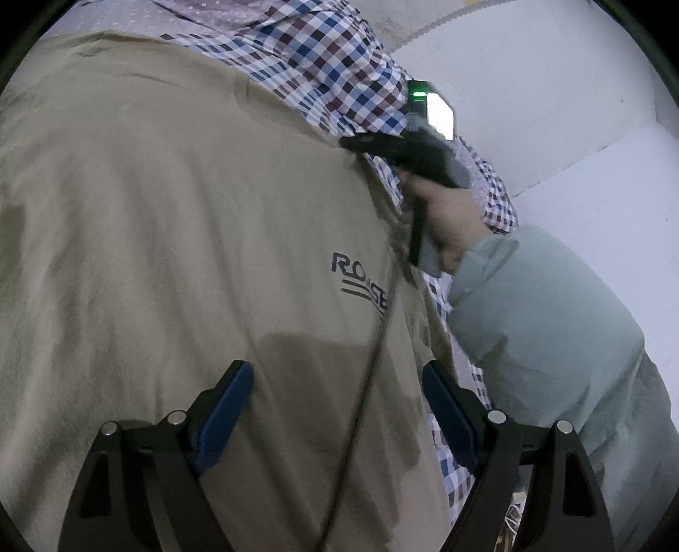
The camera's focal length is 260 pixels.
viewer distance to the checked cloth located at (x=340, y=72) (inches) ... 16.9
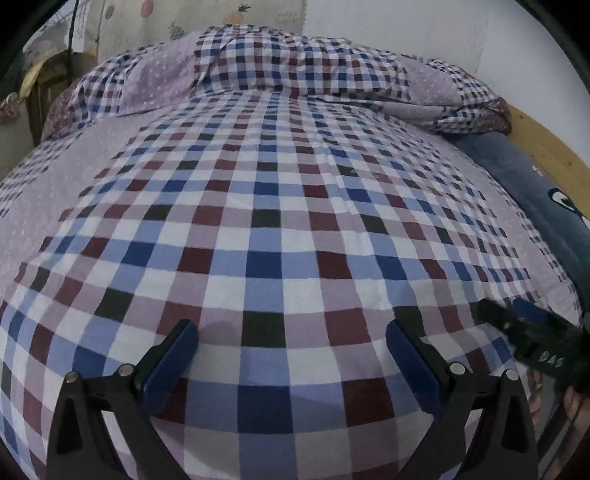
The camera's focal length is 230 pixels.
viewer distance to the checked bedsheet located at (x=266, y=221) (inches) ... 7.4
